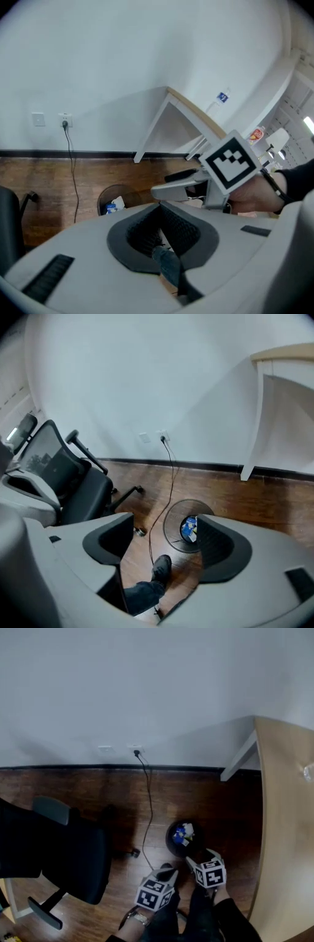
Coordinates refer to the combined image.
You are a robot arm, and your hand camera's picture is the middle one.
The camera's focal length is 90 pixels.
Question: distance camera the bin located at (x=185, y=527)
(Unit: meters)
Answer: about 0.507 meters

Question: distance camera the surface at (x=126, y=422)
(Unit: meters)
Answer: about 0.708 meters

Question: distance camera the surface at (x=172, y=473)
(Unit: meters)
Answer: about 0.876 meters

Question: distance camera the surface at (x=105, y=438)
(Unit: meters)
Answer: about 1.084 meters

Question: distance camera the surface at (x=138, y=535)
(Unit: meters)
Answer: about 0.649 meters

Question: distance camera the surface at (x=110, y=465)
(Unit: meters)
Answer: about 1.588 meters

